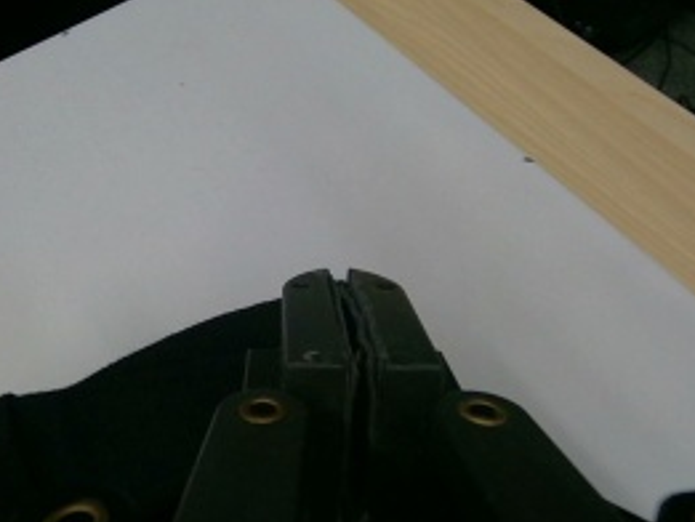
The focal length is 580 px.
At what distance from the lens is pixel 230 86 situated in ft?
0.888

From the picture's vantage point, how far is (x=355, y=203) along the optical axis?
0.780ft

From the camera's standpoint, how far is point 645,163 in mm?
280

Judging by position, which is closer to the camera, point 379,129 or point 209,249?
point 209,249

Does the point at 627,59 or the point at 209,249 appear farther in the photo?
the point at 627,59

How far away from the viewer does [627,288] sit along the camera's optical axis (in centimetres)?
22.1

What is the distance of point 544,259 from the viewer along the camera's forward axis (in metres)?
0.227

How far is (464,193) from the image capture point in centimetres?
24.2

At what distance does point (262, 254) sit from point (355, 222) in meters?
0.039

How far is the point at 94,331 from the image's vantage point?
0.206m

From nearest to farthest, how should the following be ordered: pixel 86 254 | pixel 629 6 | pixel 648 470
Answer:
1. pixel 648 470
2. pixel 86 254
3. pixel 629 6

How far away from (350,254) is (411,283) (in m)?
0.026

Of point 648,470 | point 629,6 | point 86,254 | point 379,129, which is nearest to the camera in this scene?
point 648,470

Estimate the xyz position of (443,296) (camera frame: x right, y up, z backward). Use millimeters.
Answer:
(34, -13, -217)

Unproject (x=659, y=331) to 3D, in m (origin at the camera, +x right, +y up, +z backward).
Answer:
(0.107, -0.025, -0.213)

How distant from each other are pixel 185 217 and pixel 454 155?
11.5 cm

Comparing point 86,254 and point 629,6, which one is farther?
point 629,6

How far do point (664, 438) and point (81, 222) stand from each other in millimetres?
226

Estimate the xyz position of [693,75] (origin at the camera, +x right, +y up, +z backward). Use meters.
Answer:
(0.688, 0.371, -1.255)

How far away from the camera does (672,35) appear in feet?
4.300

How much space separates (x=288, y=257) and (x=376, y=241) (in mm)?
35

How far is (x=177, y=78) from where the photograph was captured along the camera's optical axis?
27.3cm

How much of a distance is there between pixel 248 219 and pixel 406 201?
2.52 inches
